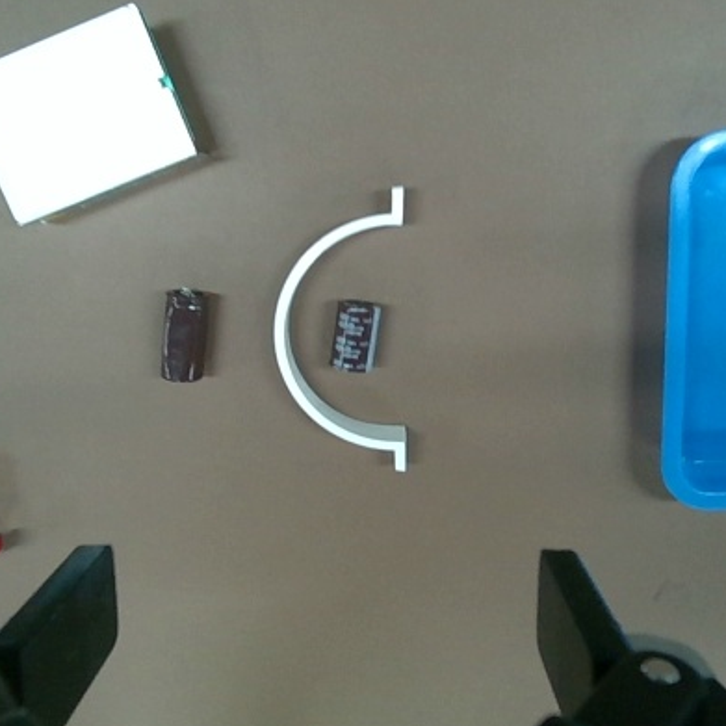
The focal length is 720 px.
### Should a rope on the silver metal plate at (78, 114) be pulled leftwards to centre it in the frame?
no

### Moving sideways, through which edge could the brown cylinder at (182, 337) leave the frame after the shorter trip: right or left?
left

